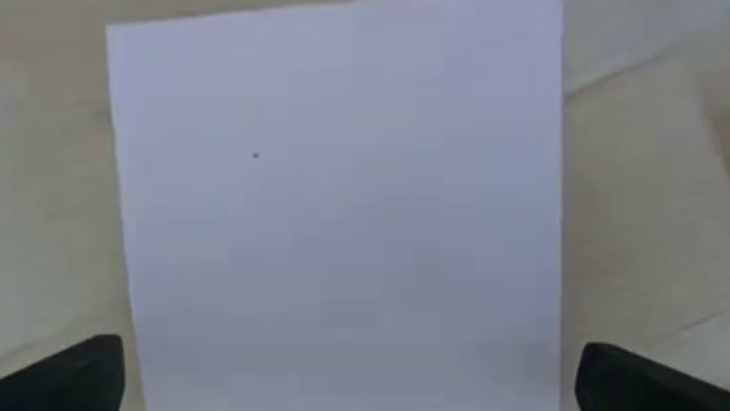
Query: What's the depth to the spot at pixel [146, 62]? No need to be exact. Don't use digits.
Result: four inches
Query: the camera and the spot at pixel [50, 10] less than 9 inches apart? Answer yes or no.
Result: yes
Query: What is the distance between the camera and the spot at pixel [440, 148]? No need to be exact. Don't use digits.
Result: five inches
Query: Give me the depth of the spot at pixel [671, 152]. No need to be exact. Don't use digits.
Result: five inches
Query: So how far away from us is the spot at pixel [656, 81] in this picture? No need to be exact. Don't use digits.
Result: five inches
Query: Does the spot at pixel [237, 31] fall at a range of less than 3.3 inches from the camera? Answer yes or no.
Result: no
